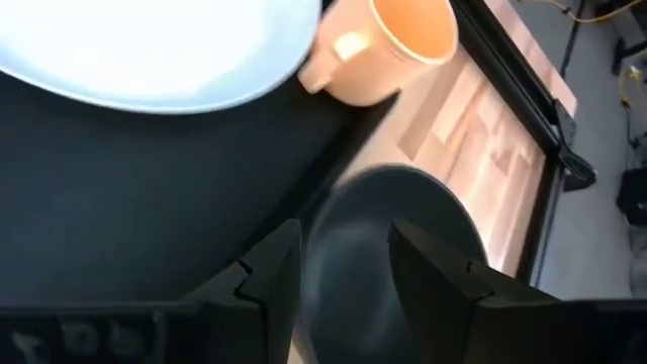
fingertip plane to the dark bowl near column 354, row 325 ... 80 mm
the dark bowl near column 354, row 325 lateral position vs fingertips ... 12 mm right
vertical error from the gripper axis to the dark bowl near column 354, row 325, wrist view ... 114 mm down
